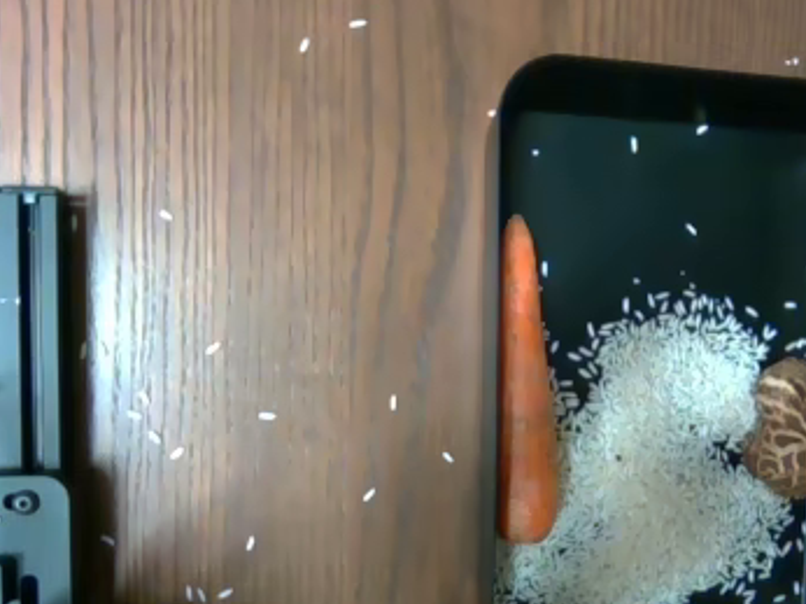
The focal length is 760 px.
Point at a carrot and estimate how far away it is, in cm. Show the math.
Location: (527, 423)
Endpoints: (528, 234), (528, 542)
Size in the image = 542 - 234 = 308 px
Physical size ≈ 12.7 cm
Depth = focal length * physical size / size in the image = 760 * 12.7 / 308 = 31.3 cm
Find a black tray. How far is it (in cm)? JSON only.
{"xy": [786, 180], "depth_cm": 35.0}
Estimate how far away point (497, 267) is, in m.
0.315
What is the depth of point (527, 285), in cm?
31.1
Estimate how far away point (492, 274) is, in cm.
32.6
